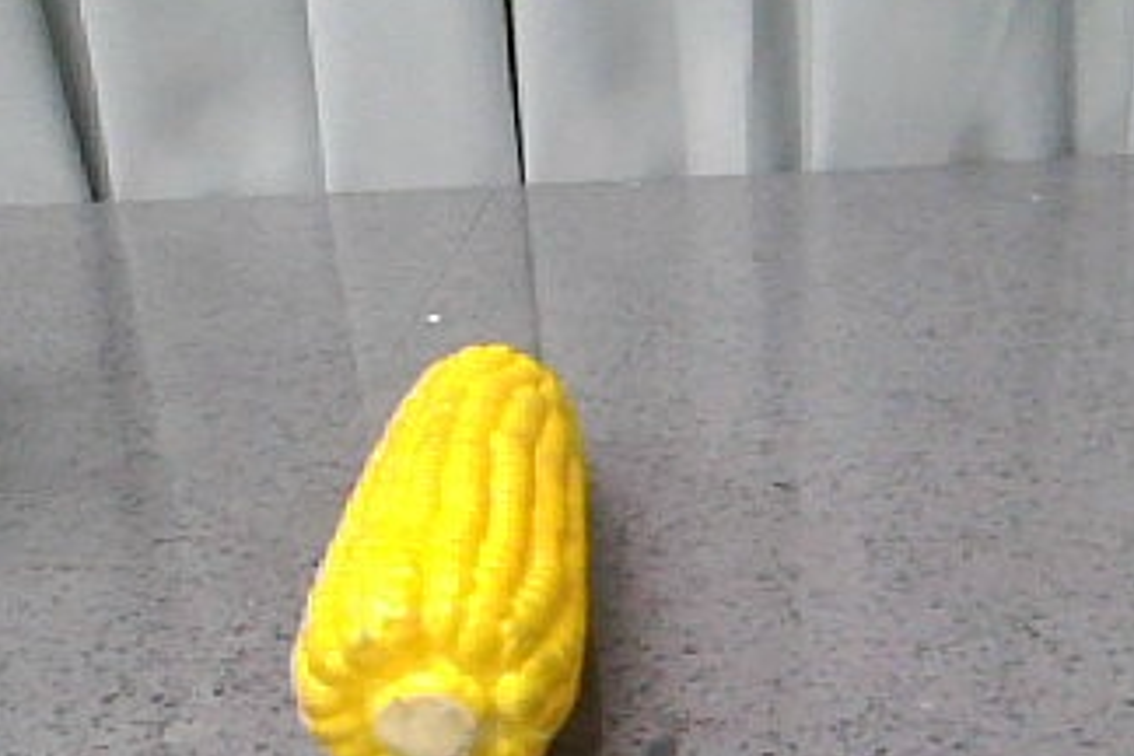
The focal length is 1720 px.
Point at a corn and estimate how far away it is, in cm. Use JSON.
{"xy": [446, 624], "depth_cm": 28.9}
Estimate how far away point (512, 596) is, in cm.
29.7
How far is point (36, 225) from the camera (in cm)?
75.3
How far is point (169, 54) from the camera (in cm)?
76.6
